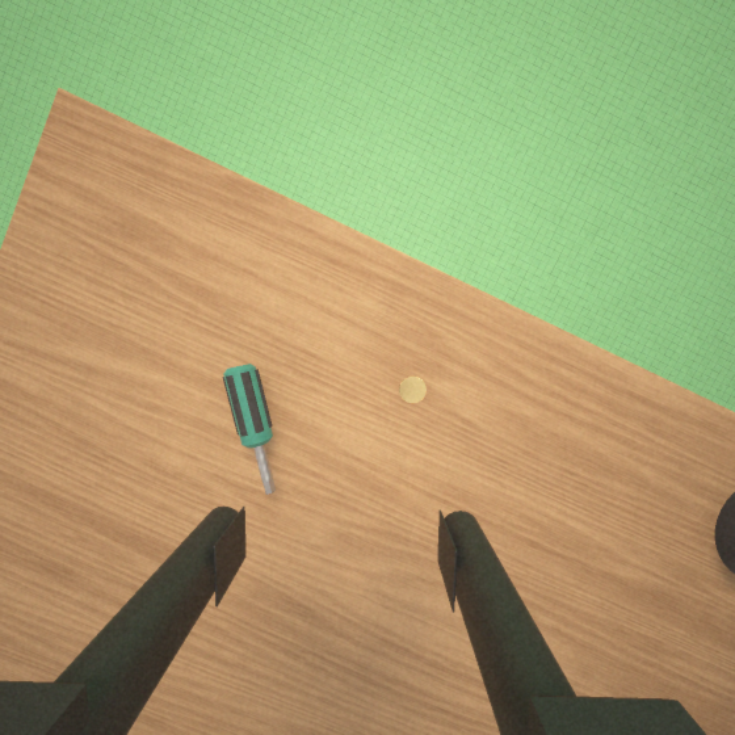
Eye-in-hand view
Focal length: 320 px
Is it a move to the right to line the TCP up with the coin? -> yes
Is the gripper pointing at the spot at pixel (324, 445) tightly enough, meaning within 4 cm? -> yes
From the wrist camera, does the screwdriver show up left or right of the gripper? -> left
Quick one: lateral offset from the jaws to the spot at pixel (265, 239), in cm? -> left 6.6 cm
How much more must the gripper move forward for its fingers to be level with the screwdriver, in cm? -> 10.3 cm
